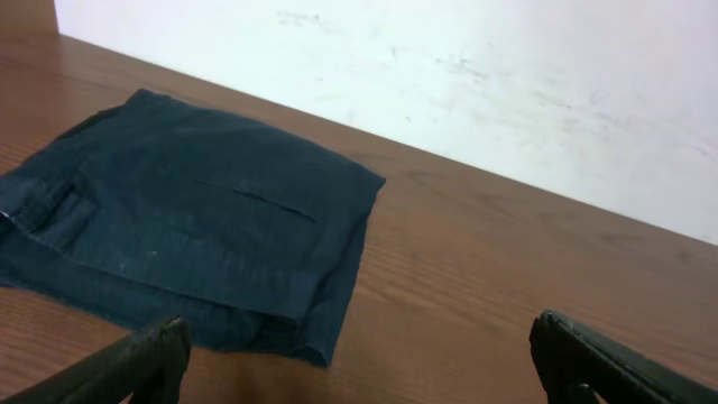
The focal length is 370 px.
Q1. is the garment at pixel [183, 212] on the gripper's right side
A1. no

Q2. How far does the arm still need to advance before the fingertips are even with the garment at pixel [183, 212], in centimeters? Number only.
A2. 16.9

